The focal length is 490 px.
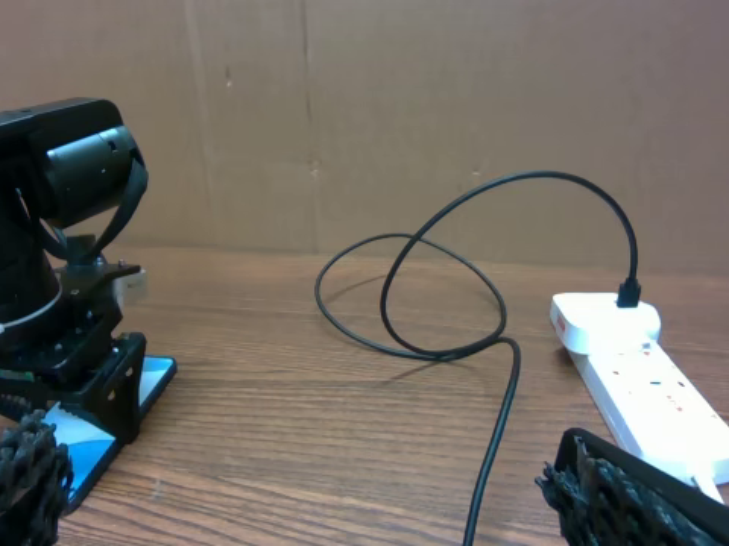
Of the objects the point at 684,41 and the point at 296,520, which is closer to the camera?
the point at 296,520

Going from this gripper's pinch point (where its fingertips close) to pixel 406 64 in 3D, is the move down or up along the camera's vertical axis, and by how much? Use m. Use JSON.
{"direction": "up", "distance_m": 0.261}

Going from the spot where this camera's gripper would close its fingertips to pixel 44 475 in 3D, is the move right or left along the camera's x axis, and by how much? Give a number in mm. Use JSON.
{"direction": "left", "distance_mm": 47}

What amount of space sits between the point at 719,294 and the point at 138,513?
56.6 cm

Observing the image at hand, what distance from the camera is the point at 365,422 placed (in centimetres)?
36.2

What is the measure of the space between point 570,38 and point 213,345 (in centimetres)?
46.2

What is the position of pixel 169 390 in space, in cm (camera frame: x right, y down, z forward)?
(-16.1, 9.7, 39.4)

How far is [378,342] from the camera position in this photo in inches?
18.04

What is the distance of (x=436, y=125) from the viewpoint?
561 millimetres

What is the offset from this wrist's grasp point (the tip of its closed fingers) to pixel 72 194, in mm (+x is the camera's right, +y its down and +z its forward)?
(-155, -78, 167)

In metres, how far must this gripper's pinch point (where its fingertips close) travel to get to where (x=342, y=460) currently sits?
0.253

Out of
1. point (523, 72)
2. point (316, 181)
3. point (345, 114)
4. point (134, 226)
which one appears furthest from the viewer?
point (134, 226)

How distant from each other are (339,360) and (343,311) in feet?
0.275

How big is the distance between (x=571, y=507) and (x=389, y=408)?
289mm

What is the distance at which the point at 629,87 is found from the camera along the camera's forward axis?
51.6 cm

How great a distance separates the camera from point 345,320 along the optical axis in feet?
1.617

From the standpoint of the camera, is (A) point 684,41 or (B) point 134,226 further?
(B) point 134,226

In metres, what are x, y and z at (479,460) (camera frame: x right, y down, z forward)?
(0.074, 0.123, 0.331)

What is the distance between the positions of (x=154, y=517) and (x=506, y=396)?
0.259 m

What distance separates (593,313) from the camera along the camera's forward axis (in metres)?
0.401

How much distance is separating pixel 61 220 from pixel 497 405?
322 millimetres

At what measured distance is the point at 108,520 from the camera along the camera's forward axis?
0.930 feet

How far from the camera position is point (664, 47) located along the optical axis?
0.499 m

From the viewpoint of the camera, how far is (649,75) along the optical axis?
51.0 centimetres

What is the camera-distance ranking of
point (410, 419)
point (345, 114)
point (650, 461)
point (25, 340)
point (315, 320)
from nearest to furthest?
point (25, 340)
point (650, 461)
point (410, 419)
point (315, 320)
point (345, 114)

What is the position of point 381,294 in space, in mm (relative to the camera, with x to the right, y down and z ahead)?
(16, 22, 501)
